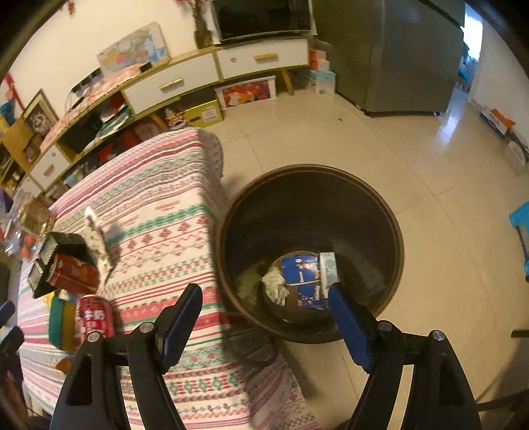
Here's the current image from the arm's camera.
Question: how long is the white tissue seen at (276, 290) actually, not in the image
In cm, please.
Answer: 9.5cm

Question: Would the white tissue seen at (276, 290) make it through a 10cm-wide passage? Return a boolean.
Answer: true

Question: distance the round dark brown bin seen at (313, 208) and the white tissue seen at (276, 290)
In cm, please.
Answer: 21.1cm

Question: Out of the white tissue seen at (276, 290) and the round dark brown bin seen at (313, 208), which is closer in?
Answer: the round dark brown bin

